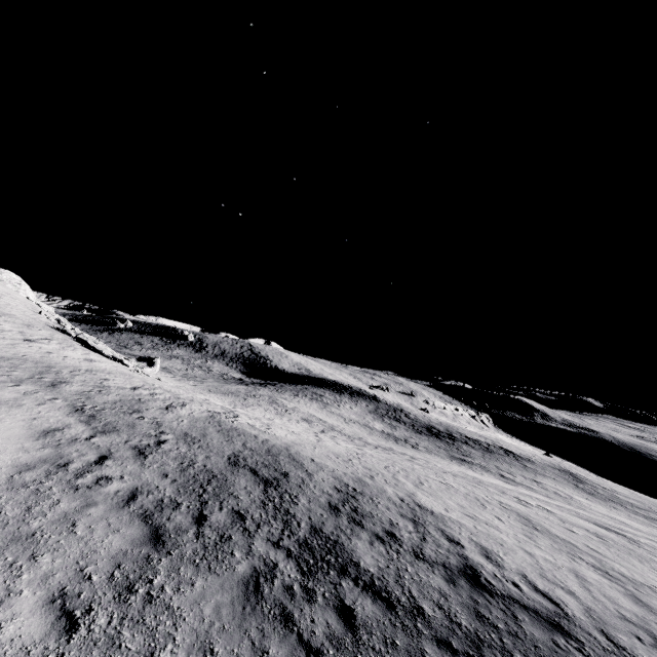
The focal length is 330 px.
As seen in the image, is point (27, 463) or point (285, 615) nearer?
point (285, 615)

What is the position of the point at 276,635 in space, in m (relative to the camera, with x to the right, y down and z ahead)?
(-0.92, 5.44, 5.81)

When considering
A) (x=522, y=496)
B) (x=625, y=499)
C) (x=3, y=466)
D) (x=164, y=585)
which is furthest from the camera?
(x=625, y=499)

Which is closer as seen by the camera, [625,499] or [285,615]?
[285,615]

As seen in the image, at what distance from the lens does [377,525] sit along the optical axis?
10070 millimetres

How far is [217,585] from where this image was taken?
6520 mm

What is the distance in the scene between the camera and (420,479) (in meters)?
16.7

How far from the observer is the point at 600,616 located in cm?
829

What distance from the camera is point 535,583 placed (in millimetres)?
9031

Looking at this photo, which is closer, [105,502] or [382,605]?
[382,605]

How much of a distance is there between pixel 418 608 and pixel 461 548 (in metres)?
3.48

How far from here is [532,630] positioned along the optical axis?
7.20 metres

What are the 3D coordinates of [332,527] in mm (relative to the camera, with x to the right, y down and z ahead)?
(102, 5659, 9359)

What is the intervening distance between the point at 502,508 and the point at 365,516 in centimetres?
883

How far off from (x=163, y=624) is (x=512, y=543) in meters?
10.8

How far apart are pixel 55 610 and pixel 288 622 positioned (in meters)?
3.86

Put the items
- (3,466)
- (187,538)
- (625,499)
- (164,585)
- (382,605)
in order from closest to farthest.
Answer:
(164,585), (382,605), (187,538), (3,466), (625,499)

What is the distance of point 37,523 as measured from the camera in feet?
22.4

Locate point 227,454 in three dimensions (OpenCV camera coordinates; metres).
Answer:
(-3.84, 4.78, 12.48)

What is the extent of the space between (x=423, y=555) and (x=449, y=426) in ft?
228

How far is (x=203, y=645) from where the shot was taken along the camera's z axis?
534 centimetres

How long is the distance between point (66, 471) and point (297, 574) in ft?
21.8

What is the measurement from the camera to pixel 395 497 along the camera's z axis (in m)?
12.4
